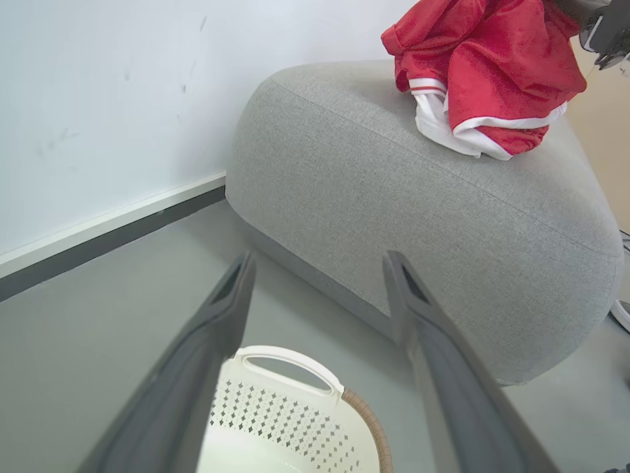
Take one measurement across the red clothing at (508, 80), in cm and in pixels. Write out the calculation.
True size ≈ 21.5 cm
Edge pixels: (395, 80), (585, 80)
Size in the image = 585 − 395 = 190 px
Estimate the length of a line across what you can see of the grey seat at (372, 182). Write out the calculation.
True size ≈ 52.2 cm
Edge pixels: (237, 125), (618, 287)
Size in the image = √((618 − 237)² + (287 − 125)²) = 414 px
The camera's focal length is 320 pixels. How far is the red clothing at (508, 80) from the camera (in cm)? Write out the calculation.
Distance = focal length × true size ÷ size in the image = 320 × 21.5 ÷ 190 = 36.2 cm
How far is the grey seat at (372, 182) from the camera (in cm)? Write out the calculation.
Distance = focal length × true size ÷ size in the image = 320 × 52.2 ÷ 414 = 40.3 cm
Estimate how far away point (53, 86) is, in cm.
33.9
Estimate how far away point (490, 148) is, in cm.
36.2
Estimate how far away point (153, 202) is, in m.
0.533
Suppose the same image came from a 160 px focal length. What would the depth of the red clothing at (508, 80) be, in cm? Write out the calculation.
Distance = focal length × true size ÷ size in the image = 160 × 21.5 ÷ 190 = 18.1 cm
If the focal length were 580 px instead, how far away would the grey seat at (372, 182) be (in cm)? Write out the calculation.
Distance = focal length × true size ÷ size in the image = 580 × 52.2 ÷ 414 = 73.1 cm
